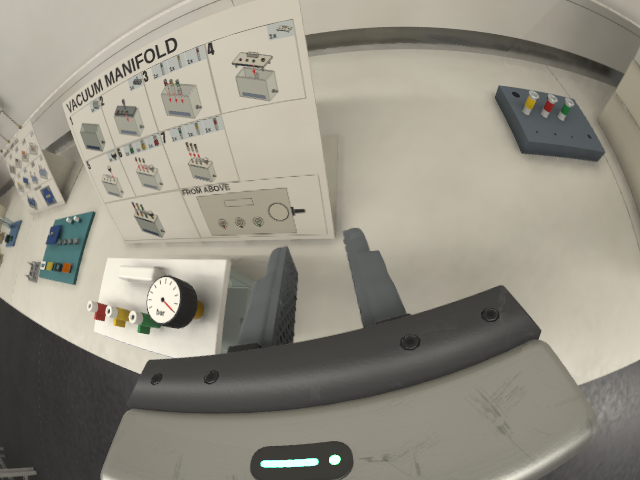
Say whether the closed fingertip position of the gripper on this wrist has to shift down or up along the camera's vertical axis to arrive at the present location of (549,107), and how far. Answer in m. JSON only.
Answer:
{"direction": "up", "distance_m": 0.242}

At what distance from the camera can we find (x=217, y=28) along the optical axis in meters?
0.208

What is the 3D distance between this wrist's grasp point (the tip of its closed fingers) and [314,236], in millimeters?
211

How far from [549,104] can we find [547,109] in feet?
0.040

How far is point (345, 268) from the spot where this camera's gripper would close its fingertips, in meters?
0.200

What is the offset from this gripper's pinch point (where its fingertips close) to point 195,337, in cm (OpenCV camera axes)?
(-10.8, 7.8, 5.6)

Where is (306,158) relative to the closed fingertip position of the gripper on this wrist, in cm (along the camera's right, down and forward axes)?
(-1.5, -9.9, 14.2)

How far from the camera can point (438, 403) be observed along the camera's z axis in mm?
40

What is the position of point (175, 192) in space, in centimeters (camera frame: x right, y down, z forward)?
(-20.9, -6.9, 34.9)

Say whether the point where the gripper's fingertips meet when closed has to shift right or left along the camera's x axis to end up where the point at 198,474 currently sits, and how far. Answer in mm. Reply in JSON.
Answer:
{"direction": "left", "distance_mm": 24}

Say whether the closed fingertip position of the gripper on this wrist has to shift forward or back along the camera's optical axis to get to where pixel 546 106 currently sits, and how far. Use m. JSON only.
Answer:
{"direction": "forward", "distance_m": 0.167}

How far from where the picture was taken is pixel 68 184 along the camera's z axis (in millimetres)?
624

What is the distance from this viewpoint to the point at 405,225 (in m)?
0.353

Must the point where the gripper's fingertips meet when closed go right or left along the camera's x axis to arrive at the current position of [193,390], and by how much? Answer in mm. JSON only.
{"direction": "left", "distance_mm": 32}

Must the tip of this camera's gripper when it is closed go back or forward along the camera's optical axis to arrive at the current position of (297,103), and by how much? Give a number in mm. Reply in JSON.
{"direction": "forward", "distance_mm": 104}

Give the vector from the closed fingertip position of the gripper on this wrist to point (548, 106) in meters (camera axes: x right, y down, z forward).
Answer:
(0.405, -0.244, 0.163)

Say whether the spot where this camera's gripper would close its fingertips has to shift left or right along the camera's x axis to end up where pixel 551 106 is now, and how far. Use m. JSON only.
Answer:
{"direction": "right", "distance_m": 0.409}

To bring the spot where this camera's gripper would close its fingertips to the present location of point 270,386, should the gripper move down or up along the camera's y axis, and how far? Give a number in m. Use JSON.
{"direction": "down", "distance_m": 0.026}
